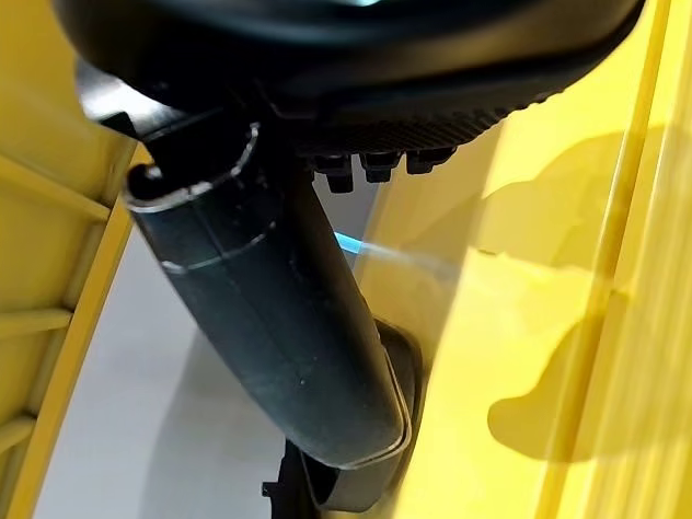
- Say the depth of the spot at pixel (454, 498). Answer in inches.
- approx. 4.7 inches
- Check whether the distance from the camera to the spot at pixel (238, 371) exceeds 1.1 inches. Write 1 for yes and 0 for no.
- 1
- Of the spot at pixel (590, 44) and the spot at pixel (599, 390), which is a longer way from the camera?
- the spot at pixel (599, 390)
